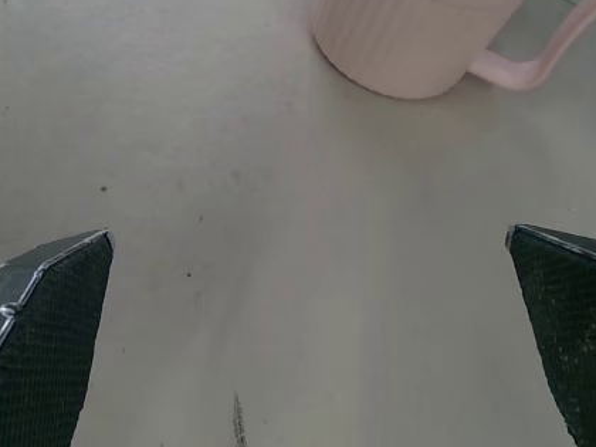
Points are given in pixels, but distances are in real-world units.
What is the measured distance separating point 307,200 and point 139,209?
5.6cm

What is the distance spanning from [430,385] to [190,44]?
0.491ft

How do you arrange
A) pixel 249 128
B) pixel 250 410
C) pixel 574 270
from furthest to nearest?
pixel 249 128 > pixel 250 410 > pixel 574 270

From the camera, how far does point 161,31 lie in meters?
0.21

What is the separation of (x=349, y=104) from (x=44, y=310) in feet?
0.55

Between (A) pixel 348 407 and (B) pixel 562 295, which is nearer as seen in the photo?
(B) pixel 562 295

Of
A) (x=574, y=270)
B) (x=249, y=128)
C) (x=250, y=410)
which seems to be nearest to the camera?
(x=574, y=270)

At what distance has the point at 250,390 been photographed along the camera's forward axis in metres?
0.16

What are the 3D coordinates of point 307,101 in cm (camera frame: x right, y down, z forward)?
(0.3, -4.7, 21.5)

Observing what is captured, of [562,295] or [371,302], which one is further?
[371,302]

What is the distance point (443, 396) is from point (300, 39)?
5.79 inches

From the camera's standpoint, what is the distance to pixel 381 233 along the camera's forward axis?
0.636 feet

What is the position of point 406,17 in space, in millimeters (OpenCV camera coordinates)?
(38, -73, 196)

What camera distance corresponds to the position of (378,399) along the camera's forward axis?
0.17m

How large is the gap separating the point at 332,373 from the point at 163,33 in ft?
0.47

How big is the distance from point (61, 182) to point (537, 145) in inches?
7.23

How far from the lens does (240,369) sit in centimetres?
16.0

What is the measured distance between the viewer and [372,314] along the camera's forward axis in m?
0.18

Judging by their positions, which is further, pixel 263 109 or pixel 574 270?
pixel 263 109

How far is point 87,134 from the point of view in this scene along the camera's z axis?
0.18 m

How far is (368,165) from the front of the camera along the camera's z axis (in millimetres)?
207

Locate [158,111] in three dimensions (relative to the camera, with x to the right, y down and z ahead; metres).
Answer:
(-0.050, -0.040, 0.196)

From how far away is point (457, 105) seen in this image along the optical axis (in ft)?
0.76
